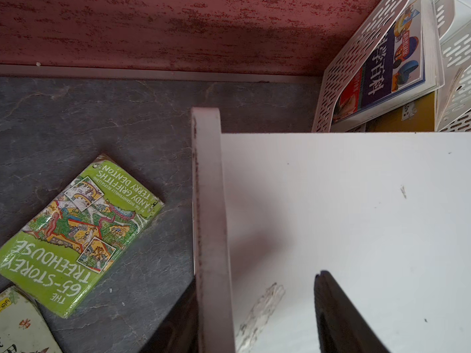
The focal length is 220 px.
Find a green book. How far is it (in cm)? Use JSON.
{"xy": [65, 247], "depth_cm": 33.7}
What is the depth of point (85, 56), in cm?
44.0
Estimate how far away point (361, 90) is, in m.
0.441
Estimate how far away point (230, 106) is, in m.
0.508
